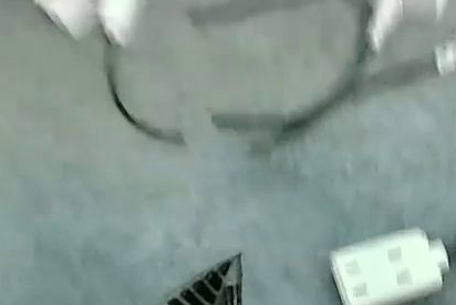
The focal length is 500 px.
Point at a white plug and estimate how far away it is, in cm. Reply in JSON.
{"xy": [386, 271], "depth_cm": 24.5}
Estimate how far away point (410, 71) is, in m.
0.314
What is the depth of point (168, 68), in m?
0.361
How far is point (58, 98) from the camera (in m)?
0.372
